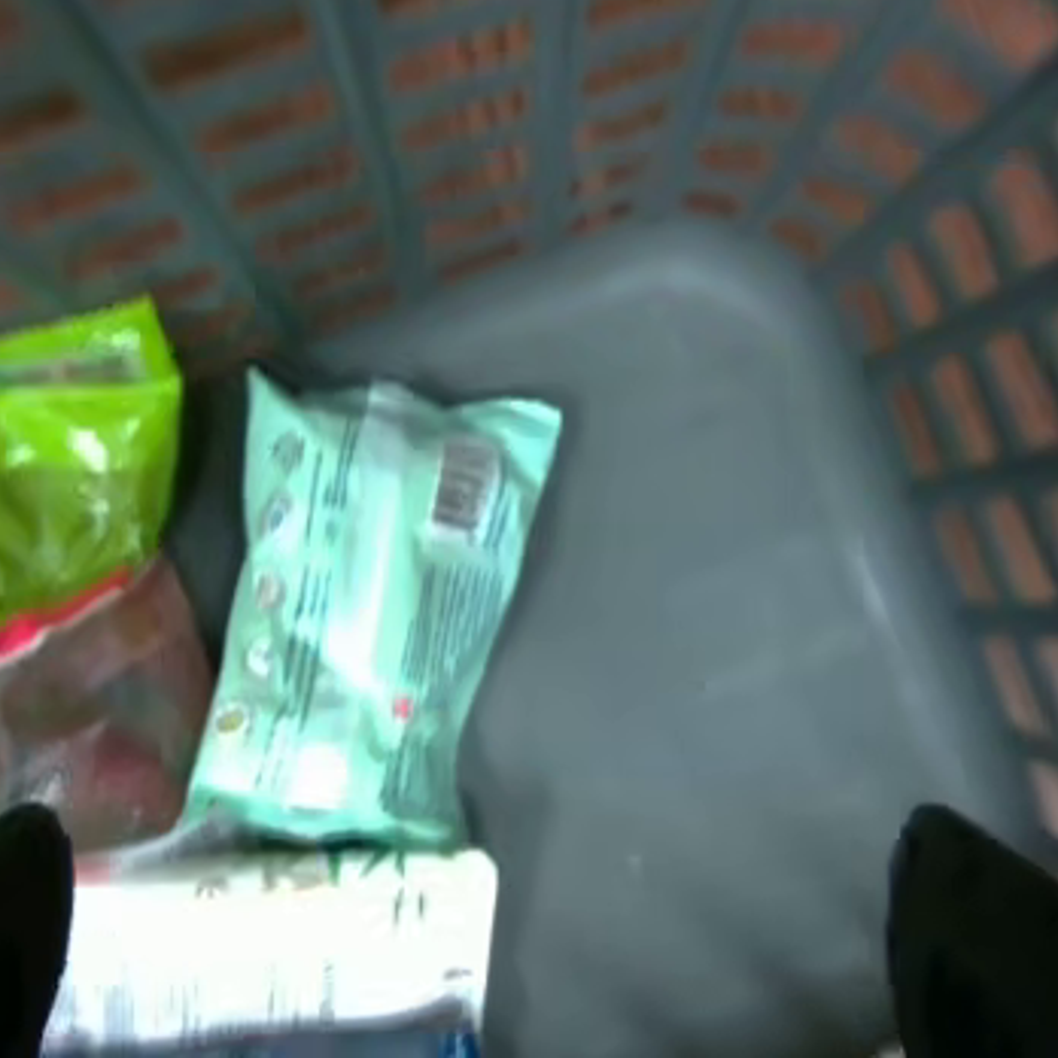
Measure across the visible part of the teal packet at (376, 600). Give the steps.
Physical size: about 11.4 cm
Edge pixels: (342, 835), (407, 390)
Apparent size = sqrt((407 - 342)^2 + (835 - 390)^2) = 450 px
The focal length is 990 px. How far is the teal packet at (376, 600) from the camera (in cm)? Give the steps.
Distance = focal length * physical size / apparent size = 990 * 11.4 / 450 = 25.1 cm
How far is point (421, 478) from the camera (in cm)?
24.6
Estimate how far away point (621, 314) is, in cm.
28.5
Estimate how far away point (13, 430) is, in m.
0.23
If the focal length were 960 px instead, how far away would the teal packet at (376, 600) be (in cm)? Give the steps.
Distance = focal length * physical size / apparent size = 960 * 11.4 / 450 = 24.3 cm
